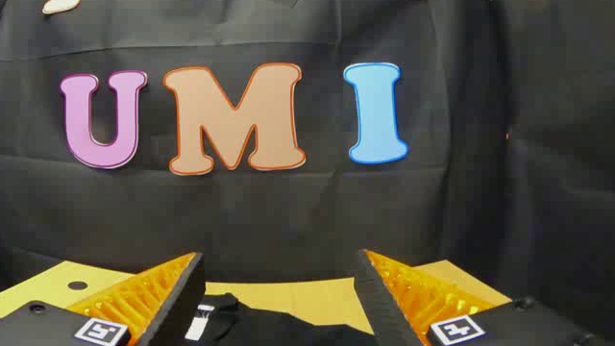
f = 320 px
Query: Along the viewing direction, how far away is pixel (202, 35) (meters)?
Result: 0.740
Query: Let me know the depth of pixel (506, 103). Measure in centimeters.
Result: 88.7
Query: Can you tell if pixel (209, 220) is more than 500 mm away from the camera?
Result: Yep
